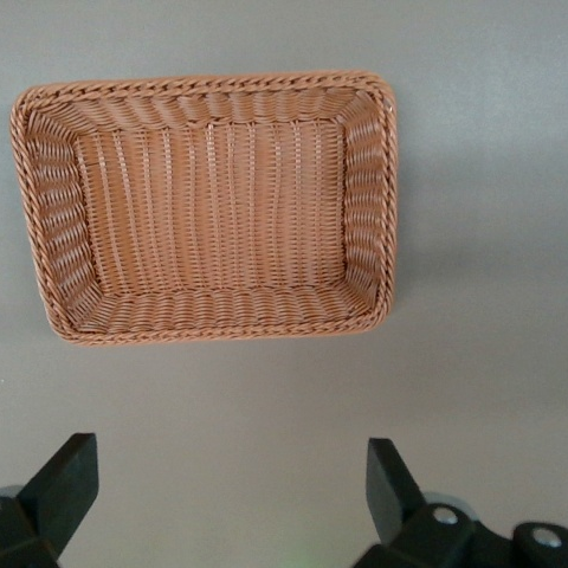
The breadth of the basket is about 9.5 inches.
The estimated length of the basket is 13.5 inches.
